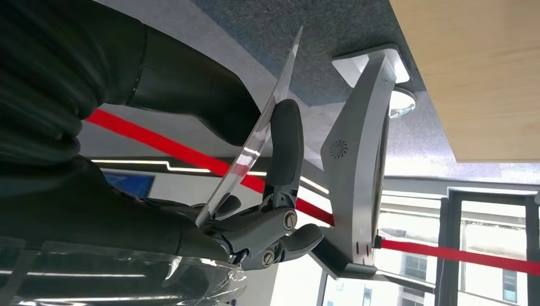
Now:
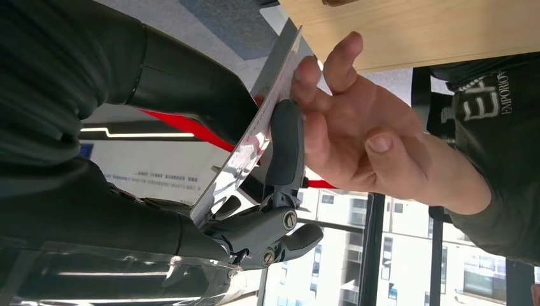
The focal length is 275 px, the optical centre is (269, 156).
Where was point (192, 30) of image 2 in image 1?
[260, 80]
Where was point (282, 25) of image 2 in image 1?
[356, 77]
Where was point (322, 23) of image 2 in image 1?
[480, 120]
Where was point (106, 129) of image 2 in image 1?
[166, 163]
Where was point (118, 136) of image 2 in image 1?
[178, 170]
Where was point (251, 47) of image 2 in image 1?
[317, 95]
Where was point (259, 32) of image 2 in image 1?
[328, 81]
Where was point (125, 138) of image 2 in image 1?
[184, 172]
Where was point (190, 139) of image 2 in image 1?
hidden
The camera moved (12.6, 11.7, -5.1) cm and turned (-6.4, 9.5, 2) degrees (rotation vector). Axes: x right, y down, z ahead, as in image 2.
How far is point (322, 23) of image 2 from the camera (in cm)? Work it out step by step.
Match in image 1: (480, 120)
Lens distortion: small
With the camera's turn undone = (480, 120) rotated by (6.4, -9.5, -2) degrees = (417, 87)
Shift in x = 417 - 322 = 95 px
Pixels from centre = 417 - 269 = 148 px
Depth = (focal length * move right - pixels from centre * move ahead) / shift = (275 * 12.6 - 148 * (-5.1)) / 95 = (3465 - (-754.8)) / 95 = 4219.8 / 95 = 44.4 cm
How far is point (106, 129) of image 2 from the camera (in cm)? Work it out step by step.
Match in image 1: (166, 163)
Lens distortion: small
With the camera's turn undone = (166, 163) rotated by (6.4, -9.5, -2) degrees = (109, 136)
Shift in y = 136 - 129 = 7 px, too small to triangulate
Depth by eye: about 478.8 cm
